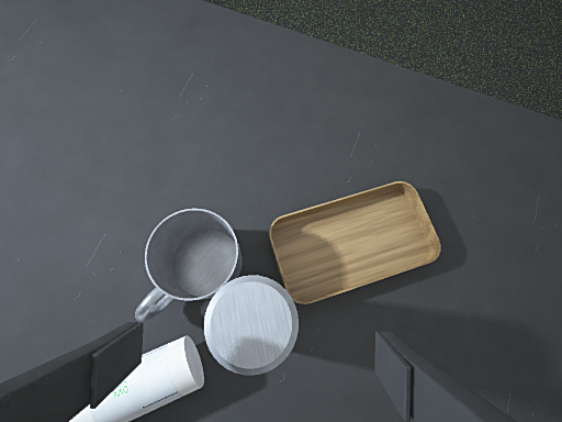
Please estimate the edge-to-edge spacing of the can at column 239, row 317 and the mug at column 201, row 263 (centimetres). 0.8 cm
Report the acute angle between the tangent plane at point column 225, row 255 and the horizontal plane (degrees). 0°
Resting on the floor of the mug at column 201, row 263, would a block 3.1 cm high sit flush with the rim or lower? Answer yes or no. Yes
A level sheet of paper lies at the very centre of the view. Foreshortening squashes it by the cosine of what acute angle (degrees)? 16°
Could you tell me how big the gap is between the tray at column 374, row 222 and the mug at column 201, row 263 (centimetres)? 3.0 cm
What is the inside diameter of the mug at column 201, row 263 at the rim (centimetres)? 7.0 cm
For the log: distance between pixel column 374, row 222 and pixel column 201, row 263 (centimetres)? 18.2 cm
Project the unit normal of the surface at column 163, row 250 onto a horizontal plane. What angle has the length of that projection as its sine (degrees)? 88°
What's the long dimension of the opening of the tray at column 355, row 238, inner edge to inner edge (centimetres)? 15.4 cm
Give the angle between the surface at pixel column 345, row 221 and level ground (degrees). 0°
